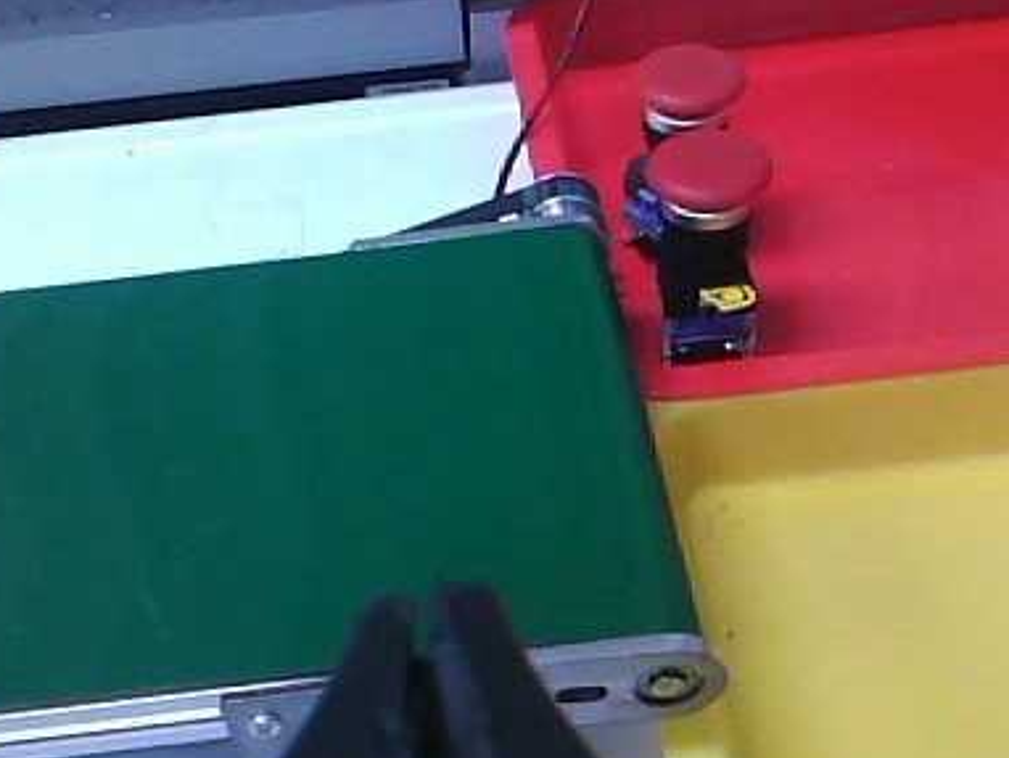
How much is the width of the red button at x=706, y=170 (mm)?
About 37 millimetres across.

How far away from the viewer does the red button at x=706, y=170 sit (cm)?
40.0 centimetres, roughly.

